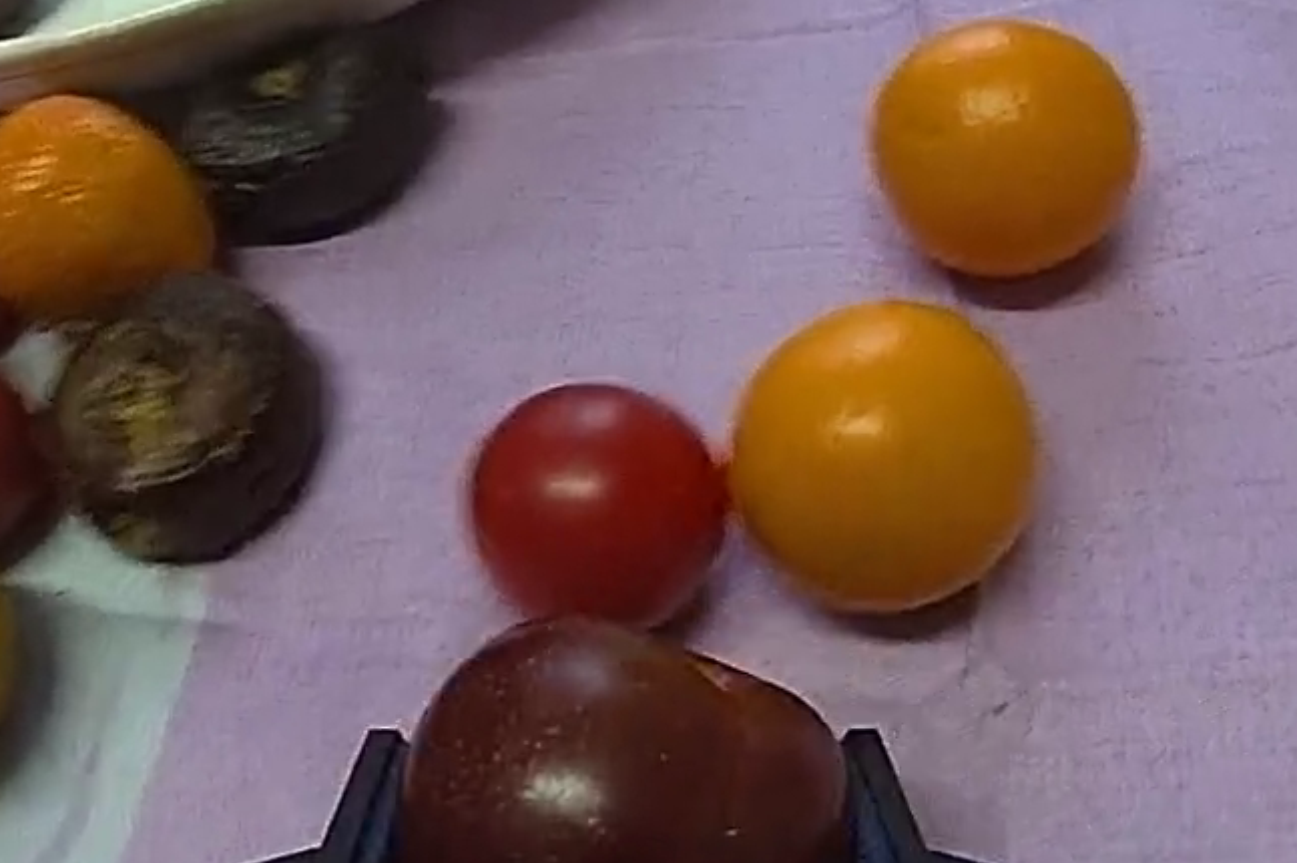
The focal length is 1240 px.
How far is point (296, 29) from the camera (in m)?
0.21
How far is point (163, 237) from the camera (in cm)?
17.8
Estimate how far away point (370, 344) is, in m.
0.19
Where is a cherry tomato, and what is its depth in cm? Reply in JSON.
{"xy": [593, 492], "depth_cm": 13.6}
